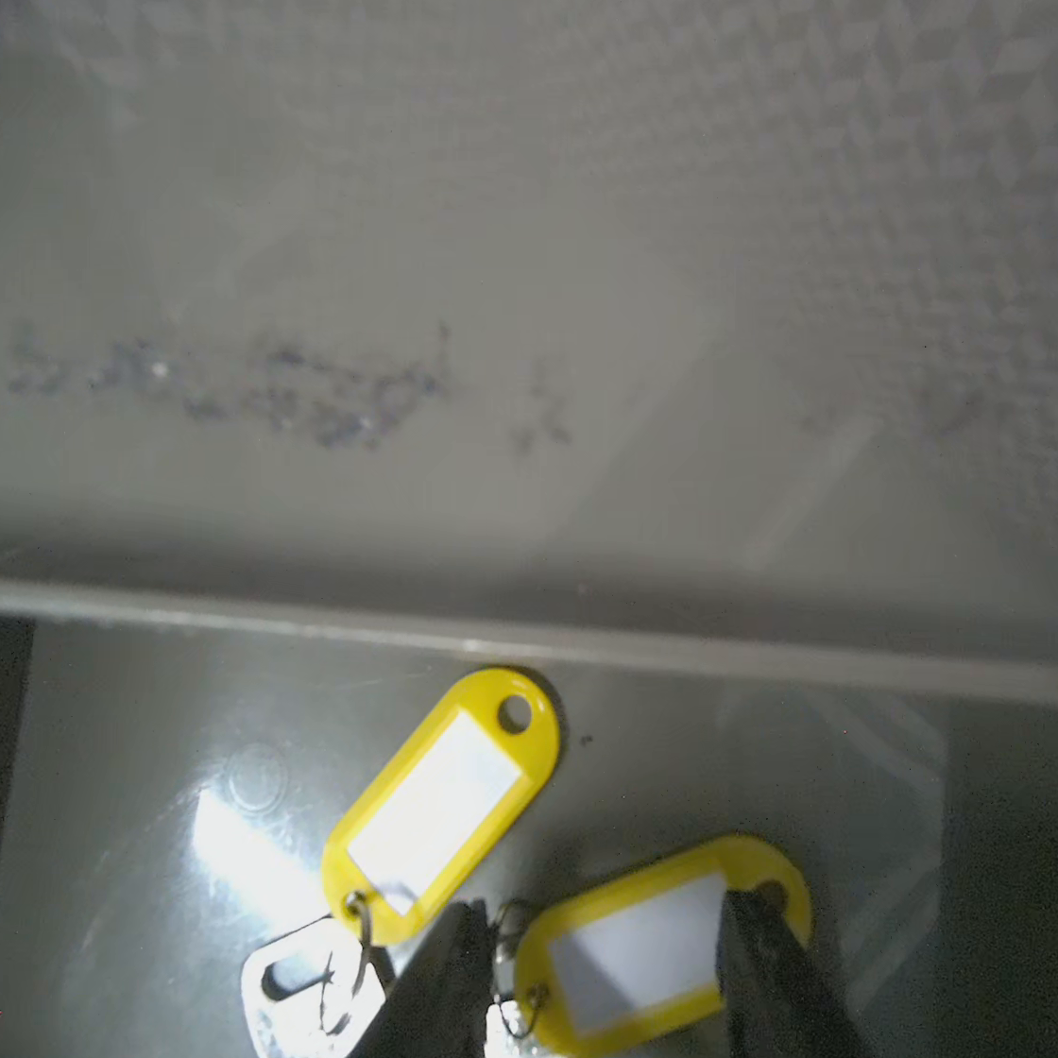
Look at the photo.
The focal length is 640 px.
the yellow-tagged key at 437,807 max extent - 0.050 meters
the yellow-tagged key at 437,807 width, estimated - 0.022 meters
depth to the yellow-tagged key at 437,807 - 0.108 meters
